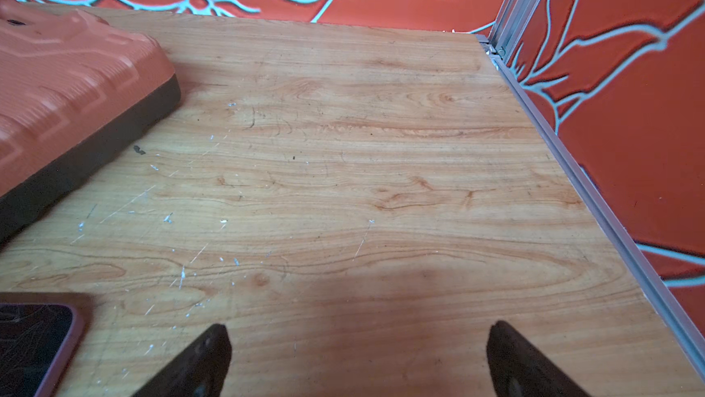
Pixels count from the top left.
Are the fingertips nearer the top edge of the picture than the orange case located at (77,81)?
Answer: No.
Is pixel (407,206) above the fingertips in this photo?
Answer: Yes.
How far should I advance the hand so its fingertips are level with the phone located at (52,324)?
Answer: 3.2 centimeters forward.
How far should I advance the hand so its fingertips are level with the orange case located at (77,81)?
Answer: 12.3 centimeters forward.
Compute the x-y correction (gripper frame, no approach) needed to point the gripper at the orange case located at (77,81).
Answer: Move 18.7 centimeters left and 6.3 centimeters up.
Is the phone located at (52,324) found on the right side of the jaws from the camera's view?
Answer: no
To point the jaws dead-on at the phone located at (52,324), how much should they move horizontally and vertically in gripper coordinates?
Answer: Move the gripper 16.1 centimeters left and 3.7 centimeters down.
